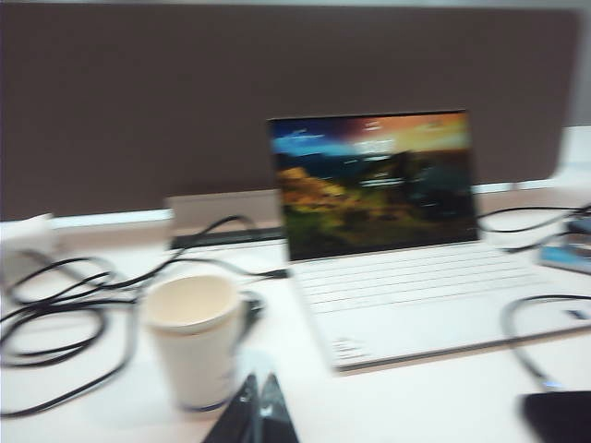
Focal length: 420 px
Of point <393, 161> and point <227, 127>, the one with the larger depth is point <227, 127>.
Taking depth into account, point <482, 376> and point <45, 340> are 42.1 centimeters apart.
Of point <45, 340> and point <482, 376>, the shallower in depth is point <482, 376>.
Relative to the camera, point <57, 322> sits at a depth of 45.5 centimeters.
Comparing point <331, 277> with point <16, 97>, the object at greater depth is point <16, 97>.
